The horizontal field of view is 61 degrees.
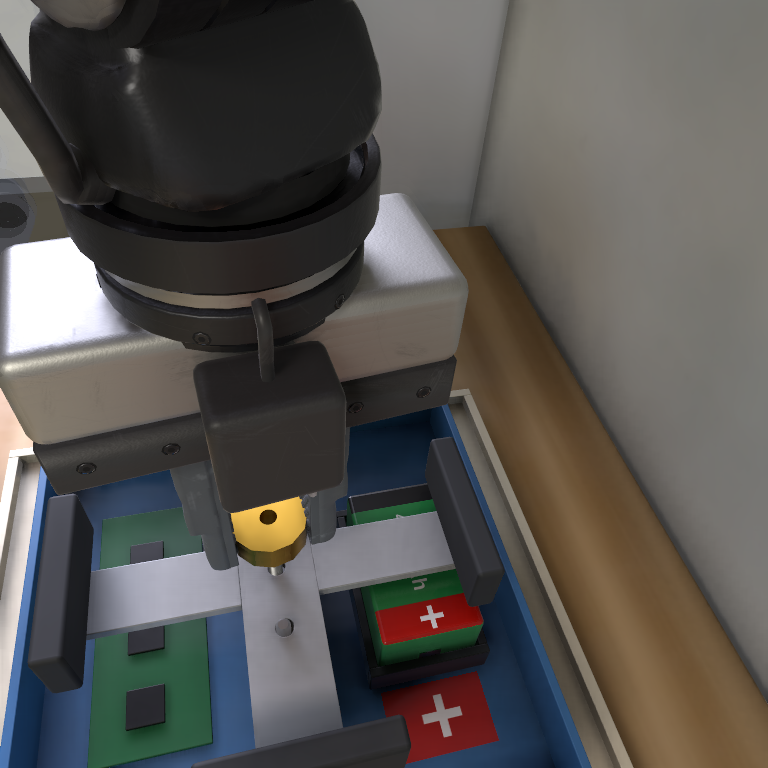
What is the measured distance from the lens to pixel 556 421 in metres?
0.470

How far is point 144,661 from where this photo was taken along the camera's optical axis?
297 millimetres

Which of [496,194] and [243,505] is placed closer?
[243,505]

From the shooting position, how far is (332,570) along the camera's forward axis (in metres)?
0.284

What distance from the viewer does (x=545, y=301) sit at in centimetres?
54.1

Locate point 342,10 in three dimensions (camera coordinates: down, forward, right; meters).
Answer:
(-0.072, 0.126, -0.008)

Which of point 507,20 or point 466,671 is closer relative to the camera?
point 466,671

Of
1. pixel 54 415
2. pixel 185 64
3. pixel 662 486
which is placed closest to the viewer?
pixel 185 64

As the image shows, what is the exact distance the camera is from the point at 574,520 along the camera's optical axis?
16.28 inches

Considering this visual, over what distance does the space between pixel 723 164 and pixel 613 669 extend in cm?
26.9

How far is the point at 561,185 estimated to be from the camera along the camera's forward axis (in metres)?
0.492

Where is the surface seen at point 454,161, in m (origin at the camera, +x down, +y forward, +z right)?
(-0.215, 0.633, 0.068)

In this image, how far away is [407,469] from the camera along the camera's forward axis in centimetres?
38.1

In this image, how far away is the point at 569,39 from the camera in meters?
0.455

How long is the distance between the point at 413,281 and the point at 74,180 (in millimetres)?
79

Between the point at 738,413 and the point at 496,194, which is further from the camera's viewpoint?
the point at 496,194

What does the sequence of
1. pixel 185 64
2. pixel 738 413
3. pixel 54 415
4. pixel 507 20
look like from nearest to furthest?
pixel 185 64
pixel 54 415
pixel 738 413
pixel 507 20

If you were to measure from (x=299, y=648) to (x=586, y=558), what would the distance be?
206mm

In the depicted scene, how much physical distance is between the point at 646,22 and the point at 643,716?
0.379 meters

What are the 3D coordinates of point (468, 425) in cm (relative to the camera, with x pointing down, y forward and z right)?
(2.9, 45.1, 5.8)

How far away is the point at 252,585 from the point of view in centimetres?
27.7

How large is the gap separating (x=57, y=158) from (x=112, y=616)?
0.694 feet

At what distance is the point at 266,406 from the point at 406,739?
13.6cm
